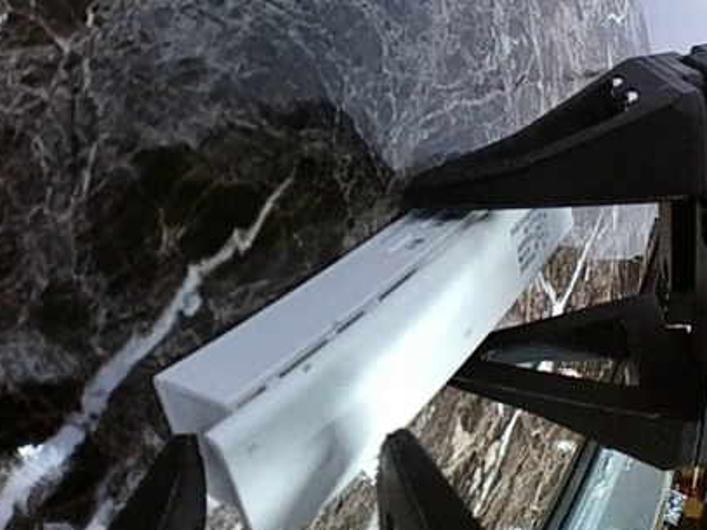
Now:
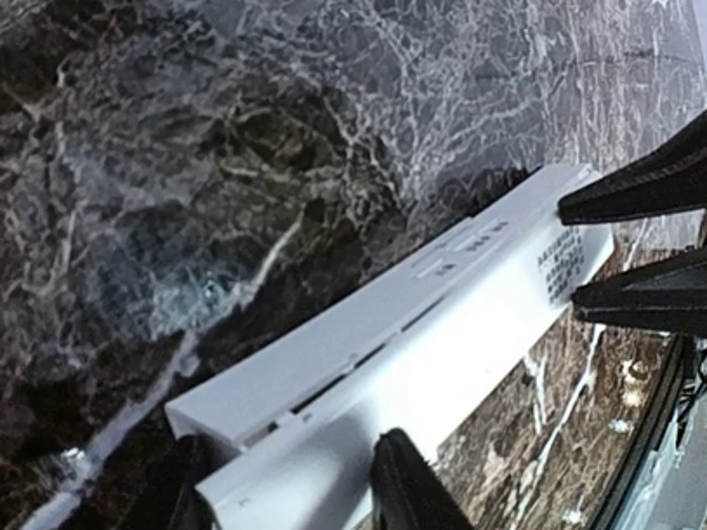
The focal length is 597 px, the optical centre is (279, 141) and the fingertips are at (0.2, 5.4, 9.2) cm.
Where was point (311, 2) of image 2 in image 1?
out of view
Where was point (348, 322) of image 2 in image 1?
[330, 290]
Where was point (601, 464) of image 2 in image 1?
[558, 455]
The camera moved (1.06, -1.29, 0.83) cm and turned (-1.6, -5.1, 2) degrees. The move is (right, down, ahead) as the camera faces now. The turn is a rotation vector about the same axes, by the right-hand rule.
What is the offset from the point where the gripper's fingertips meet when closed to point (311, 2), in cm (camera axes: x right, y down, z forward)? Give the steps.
Same point in image 1: out of view, so can't triangulate
Depth by eye ≈ 13.0 cm
Right of the camera = (x − centre x) × depth / focal length = (311 − 279) × 13.0 / 597 = 0.7 cm
Down from the camera = (y − centre y) × depth / focal length = (2 − 141) × 13.0 / 597 = -3.0 cm
Offset = (right, down, depth) − fingertips = (0.7, -3.0, 13.0) − (0.2, 5.4, 9.2) = (0.5, -8.4, 3.8) cm
Between the fingers? no
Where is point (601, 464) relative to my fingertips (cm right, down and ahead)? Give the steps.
Same point in image 1: (558, 455)
Lens distortion: too large to triangulate
Depth by eye ≈ 24.9 cm
Right of the camera ≈ 16.9 cm
Down from the camera ≈ 16.9 cm
Offset = (right, down, depth) − fingertips = (16.9, 16.9, 24.9) − (0.2, 5.4, 9.2) = (16.7, 11.5, 15.7) cm
Between the fingers? no
